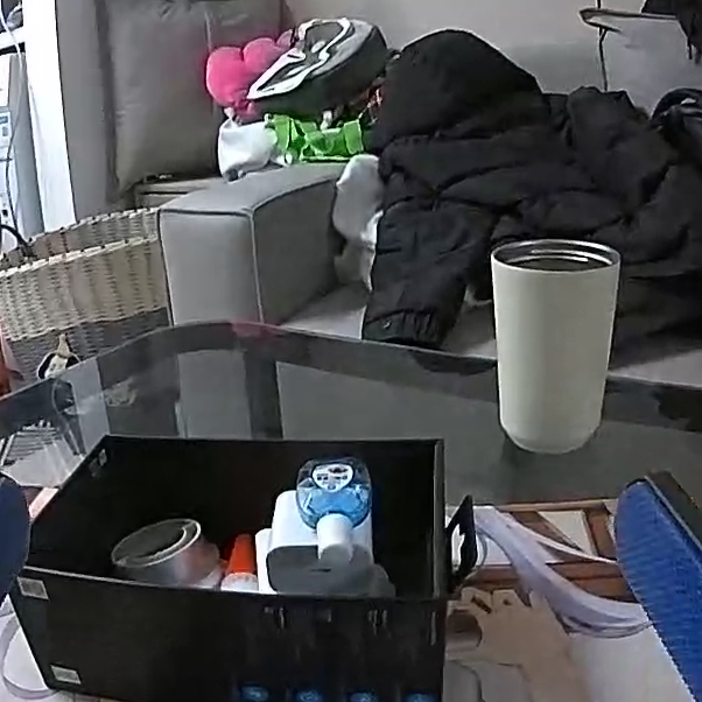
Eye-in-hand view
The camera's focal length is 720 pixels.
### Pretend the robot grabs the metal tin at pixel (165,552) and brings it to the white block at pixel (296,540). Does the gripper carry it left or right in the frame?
Right

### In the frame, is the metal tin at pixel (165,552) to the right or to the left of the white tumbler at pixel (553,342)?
Left

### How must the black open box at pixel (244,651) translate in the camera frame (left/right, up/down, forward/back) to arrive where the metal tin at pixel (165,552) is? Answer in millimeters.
Left: 47mm / up: 6mm / forward: 85mm

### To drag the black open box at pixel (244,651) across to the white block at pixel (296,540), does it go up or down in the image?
Up

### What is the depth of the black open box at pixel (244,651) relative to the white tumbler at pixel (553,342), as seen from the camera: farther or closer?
Closer

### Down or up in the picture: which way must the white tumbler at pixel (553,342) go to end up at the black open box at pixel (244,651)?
Down

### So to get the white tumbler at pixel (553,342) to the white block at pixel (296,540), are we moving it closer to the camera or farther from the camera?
Closer

